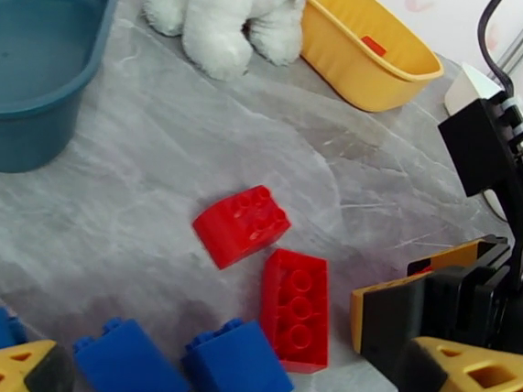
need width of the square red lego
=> I'd estimate 35 millimetres.
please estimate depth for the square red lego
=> The square red lego sits about 212 millimetres away.
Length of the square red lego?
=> I'd put the square red lego at 50 millimetres.
